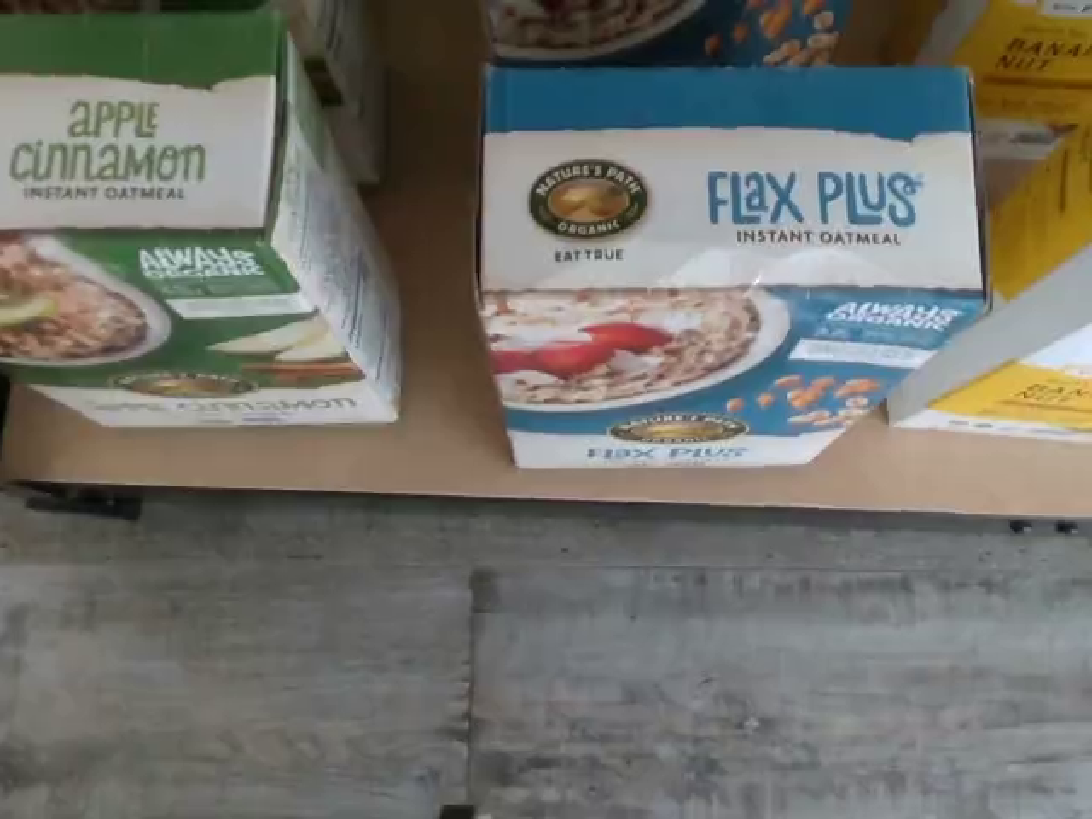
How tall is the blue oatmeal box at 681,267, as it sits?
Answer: 20.5 centimetres
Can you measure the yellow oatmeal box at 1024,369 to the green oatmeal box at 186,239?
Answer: 25.3 centimetres
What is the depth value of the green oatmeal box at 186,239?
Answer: 25.3 centimetres
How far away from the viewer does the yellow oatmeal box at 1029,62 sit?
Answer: 38.2 centimetres
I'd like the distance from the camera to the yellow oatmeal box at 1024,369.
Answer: 33.0 centimetres
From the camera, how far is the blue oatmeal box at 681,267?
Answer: 24.8 centimetres
